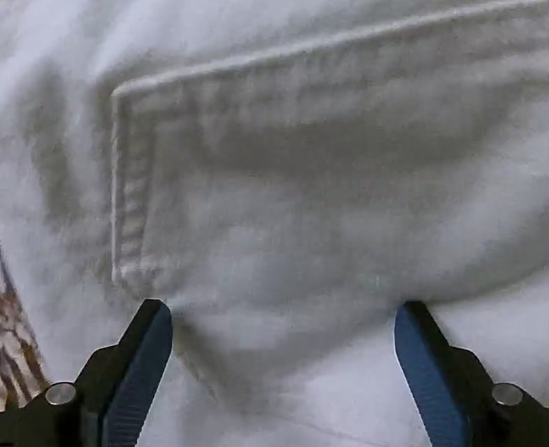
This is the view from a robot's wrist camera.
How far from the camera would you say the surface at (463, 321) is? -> 9.9 centimeters
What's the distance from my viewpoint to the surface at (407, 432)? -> 11.1 centimeters
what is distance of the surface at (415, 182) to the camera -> 9.3 centimeters
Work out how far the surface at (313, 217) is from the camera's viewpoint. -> 10.2 centimeters
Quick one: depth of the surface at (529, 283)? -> 9.2 centimeters
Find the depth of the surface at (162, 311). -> 12.0 centimeters
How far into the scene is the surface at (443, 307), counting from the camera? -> 10.3 centimeters
